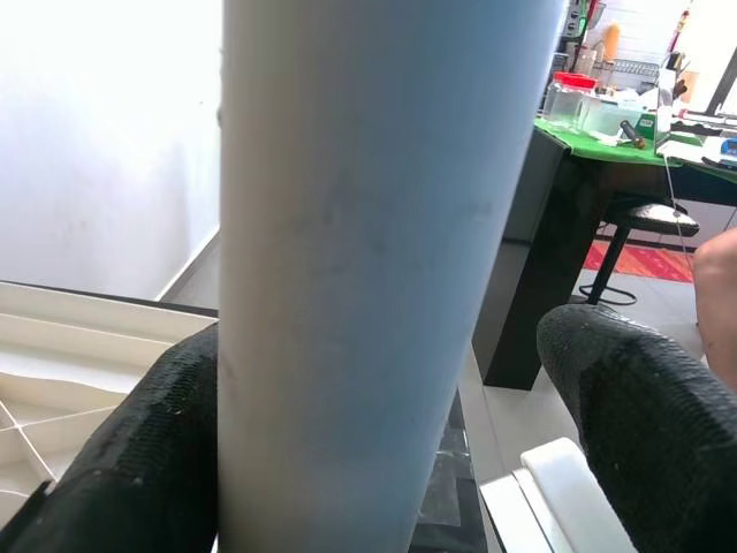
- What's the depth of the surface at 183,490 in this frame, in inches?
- 2.4 in
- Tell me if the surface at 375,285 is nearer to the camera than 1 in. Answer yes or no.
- no
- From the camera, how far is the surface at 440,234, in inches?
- 1.9 in
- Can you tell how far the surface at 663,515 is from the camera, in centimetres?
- 6.3 cm
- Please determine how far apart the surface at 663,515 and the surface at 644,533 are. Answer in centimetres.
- 0.6 cm
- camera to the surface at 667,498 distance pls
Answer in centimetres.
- 6.2 cm
